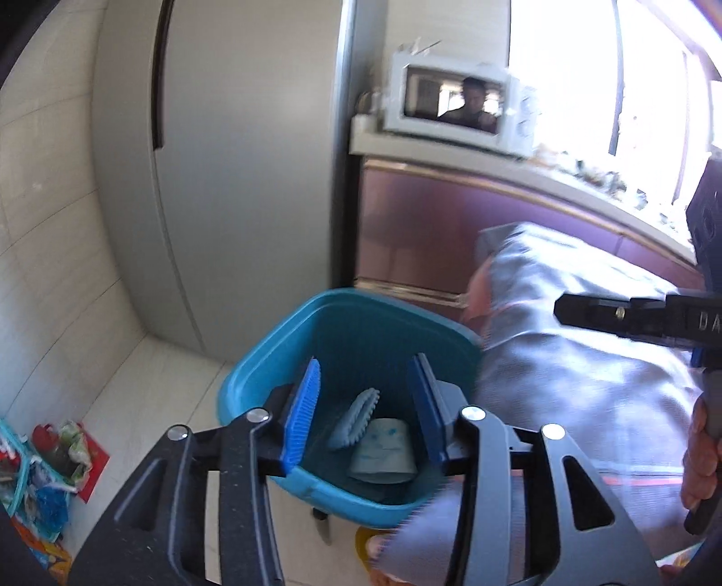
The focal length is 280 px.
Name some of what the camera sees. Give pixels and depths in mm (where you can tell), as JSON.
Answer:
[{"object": "teal bin", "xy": [361, 316], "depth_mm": 276}, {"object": "crumpled pale cup", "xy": [384, 451]}, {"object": "yellow slipper", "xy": [362, 544]}, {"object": "grey fridge", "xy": [226, 180], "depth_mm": 525}]

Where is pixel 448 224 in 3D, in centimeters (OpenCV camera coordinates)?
(19.0, -15.1, 59.1)

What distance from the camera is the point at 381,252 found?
67.0 cm

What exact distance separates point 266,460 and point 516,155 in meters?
0.837

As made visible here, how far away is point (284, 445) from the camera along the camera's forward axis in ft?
0.222

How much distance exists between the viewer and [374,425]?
267 mm

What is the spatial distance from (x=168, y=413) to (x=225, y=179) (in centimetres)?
82.6

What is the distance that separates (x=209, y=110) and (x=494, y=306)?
634mm

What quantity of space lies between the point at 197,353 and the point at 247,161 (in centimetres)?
83.3

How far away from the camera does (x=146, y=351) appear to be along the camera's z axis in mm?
943

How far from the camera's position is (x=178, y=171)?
0.524 meters

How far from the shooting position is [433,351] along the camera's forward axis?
25.4cm

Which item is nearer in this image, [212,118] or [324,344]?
[324,344]

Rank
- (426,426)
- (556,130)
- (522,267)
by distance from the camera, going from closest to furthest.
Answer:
1. (426,426)
2. (522,267)
3. (556,130)

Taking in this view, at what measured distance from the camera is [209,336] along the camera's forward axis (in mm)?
865

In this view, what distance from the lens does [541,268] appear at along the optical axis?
0.776ft

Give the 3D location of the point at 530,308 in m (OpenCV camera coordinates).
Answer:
(0.134, 0.014, 0.196)

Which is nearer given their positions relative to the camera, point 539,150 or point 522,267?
point 522,267
